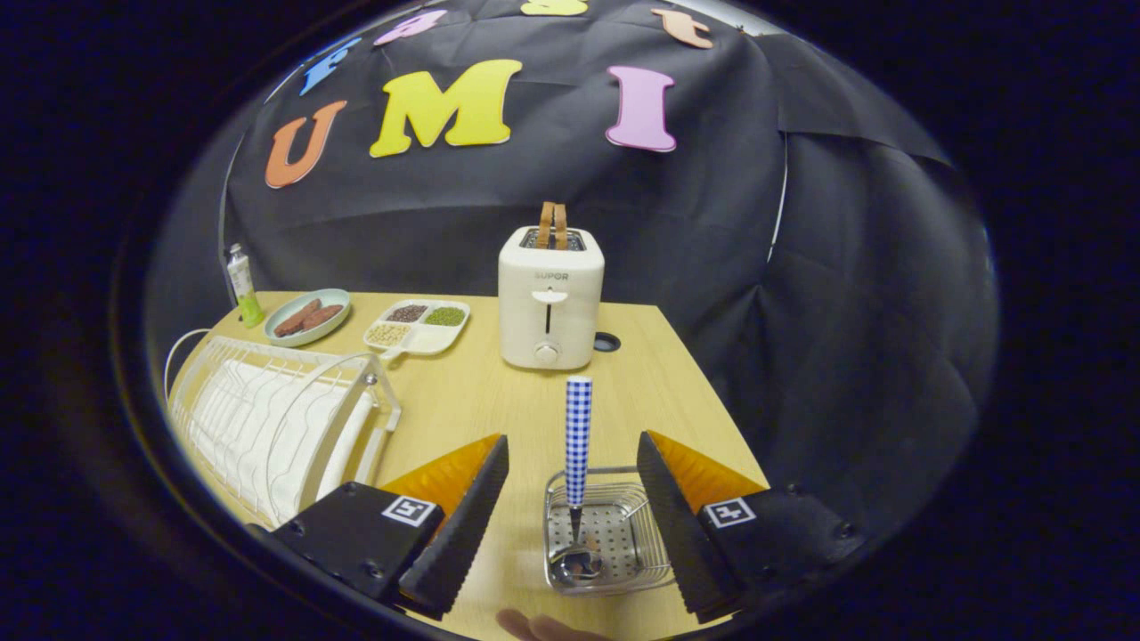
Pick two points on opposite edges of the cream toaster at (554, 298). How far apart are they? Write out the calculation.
True span ≈ 11.3 cm
Opposite edges: (498, 295), (599, 301)
Span in pixels = sqrt((599 - 498)^2 + (301 - 295)^2) = 101 px
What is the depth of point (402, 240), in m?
0.546
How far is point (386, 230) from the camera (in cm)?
52.4
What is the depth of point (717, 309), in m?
0.733
